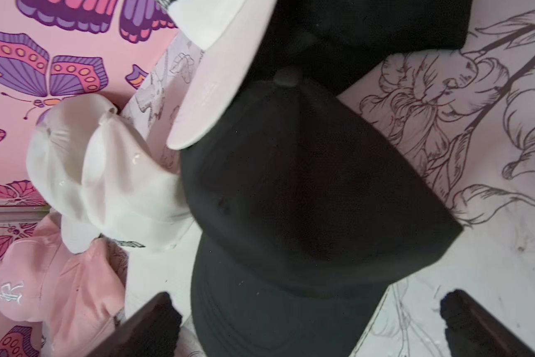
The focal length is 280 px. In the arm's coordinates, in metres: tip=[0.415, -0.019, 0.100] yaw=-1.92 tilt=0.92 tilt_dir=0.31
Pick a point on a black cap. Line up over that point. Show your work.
Black cap: pixel (319, 215)
Where the gripper would land: (406, 270)
Gap right in the image ≈ -0.012 m
Gap up in the image ≈ 0.029 m
Image right, in the arm's axes = (cos(yaw), sin(yaw)) = (cos(-1.92), sin(-1.92)) = (-0.342, -0.940)
Image up, in the arm's axes = (-sin(yaw), cos(yaw)) = (0.940, -0.342)
Move = gap right × image right + gap up × image up = -0.012 × (-0.342, -0.940) + 0.029 × (0.940, -0.342) = (0.031, 0.001) m
Target = tip + move = (0.415, -0.019) + (0.031, 0.001) = (0.446, -0.018) m
Distance to move = √(0.031² + 0.001²) = 0.031 m
Lined up before moving (within 0.02 m)? 0.031 ≥ 0.02, so no
